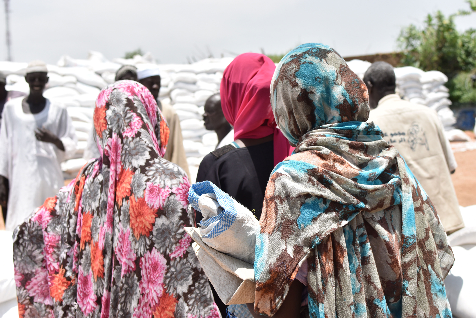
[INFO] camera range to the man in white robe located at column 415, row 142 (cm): 325.7
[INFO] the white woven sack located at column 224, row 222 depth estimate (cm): 169.0
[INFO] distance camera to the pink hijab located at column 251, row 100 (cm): 235.4
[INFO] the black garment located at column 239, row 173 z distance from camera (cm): 224.2
